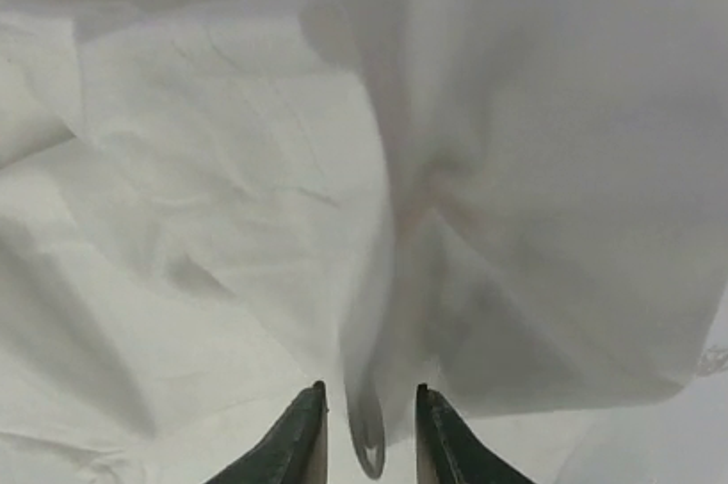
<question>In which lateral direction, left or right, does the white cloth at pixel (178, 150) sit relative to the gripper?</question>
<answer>Left</answer>
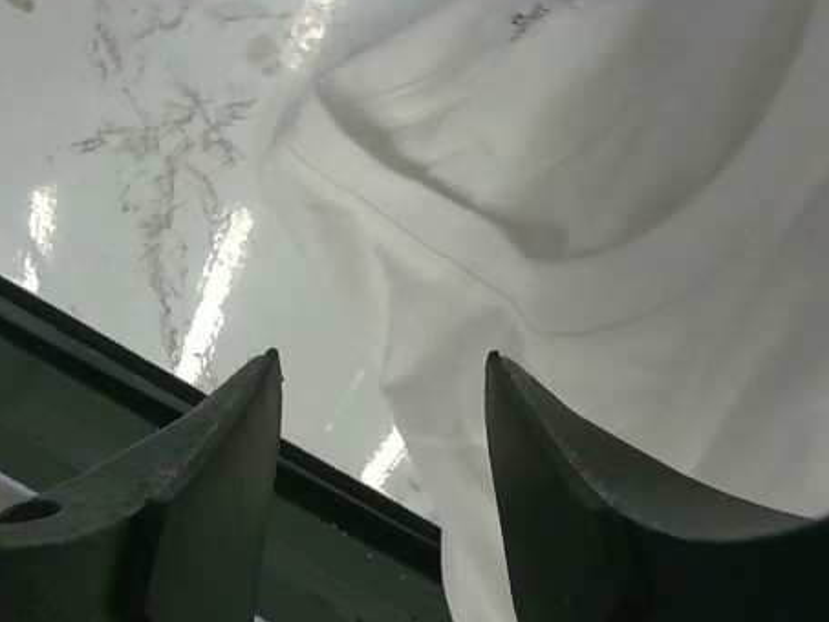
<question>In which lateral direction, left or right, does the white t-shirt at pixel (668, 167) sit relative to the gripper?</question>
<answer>Right</answer>
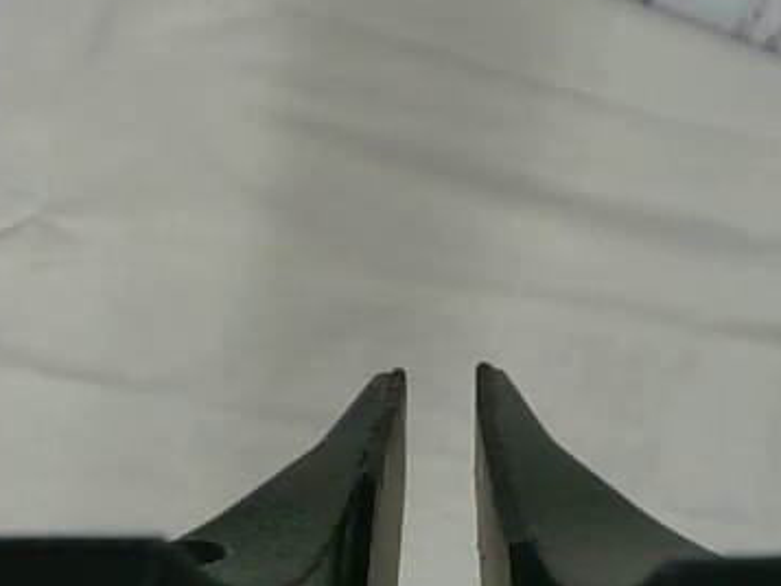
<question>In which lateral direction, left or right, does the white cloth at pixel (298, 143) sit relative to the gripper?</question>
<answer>Left</answer>
